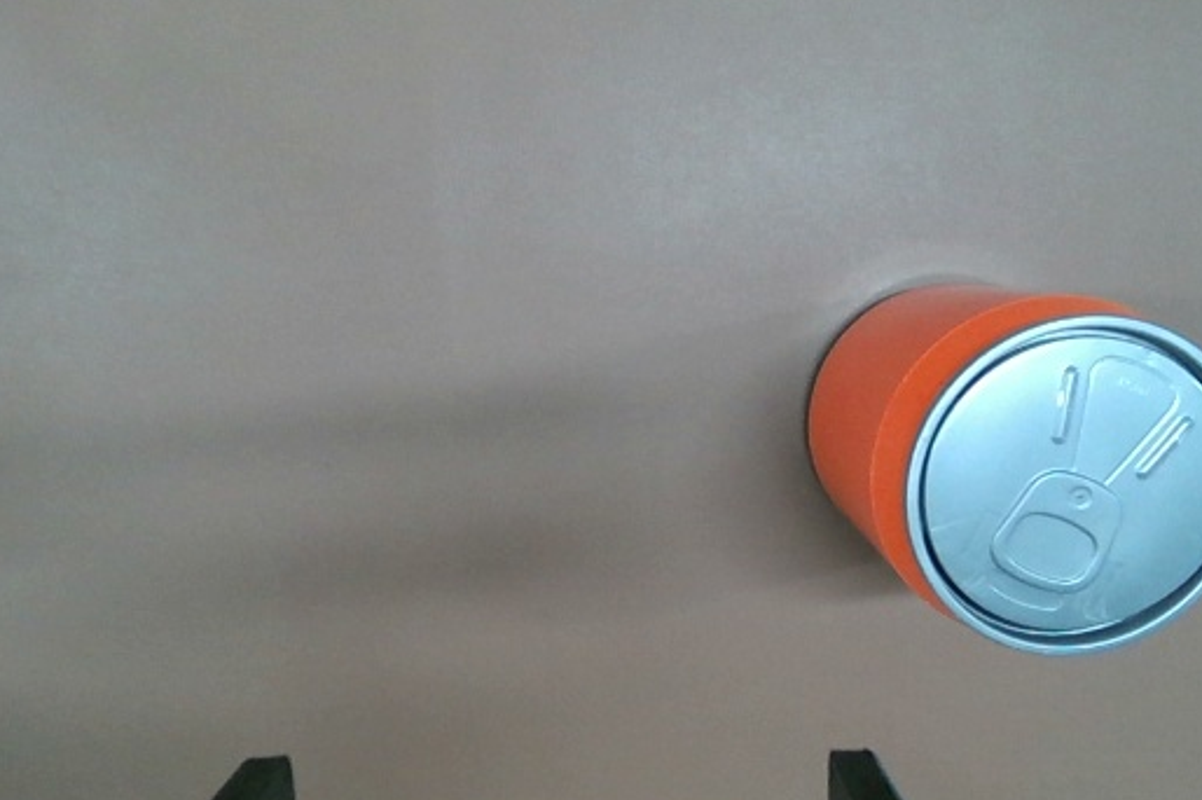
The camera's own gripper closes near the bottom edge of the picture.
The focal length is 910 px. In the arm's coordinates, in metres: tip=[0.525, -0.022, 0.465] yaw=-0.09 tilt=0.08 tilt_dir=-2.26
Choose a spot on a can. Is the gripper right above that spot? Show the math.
Can: at (1041, 454)
Spot straight below the gripper: (629, 401)
Gap right in the image: about 0.199 m
Gap up in the image: about 0.002 m
Image right, in the arm's axes = (cos(yaw), sin(yaw)) = (cos(-0.09), sin(-0.09)) = (0.996, -0.090)
Image up, in the arm's axes = (-sin(yaw), cos(yaw)) = (0.090, 0.996)
Move = gap right * image right + gap up * image up = 0.199 * (0.996, -0.090) + 0.002 * (0.090, 0.996) = (0.198, -0.016) m
Goal = tip + move = (0.525, -0.022) + (0.198, -0.016) = (0.723, -0.038) m
Distance to move = sqrt(0.198^2 + (-0.016)^2) = 0.199 m
Lined up (within 0.02 m)? 0.199 >= 0.02, so no
